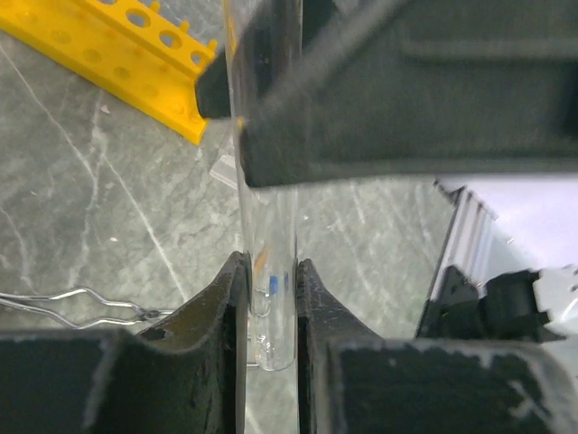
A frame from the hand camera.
What distance separates pixel (x=512, y=220) from the camera?
=> About 72.3 cm from the camera.
I want to know how far pixel (x=436, y=21) is from the camera.
=> 6.9 cm.
Estimate depth: pixel (x=276, y=297).
=> The camera is 12.8 cm from pixel (x=276, y=297).
So how far away from us is pixel (x=142, y=381) in this picture?
=> About 4.0 cm.
Camera distance of pixel (x=402, y=260)?
=> Around 55.1 cm.
Is it pixel (x=356, y=50) or pixel (x=244, y=291) that's closer to the camera?
=> Should be pixel (x=356, y=50).
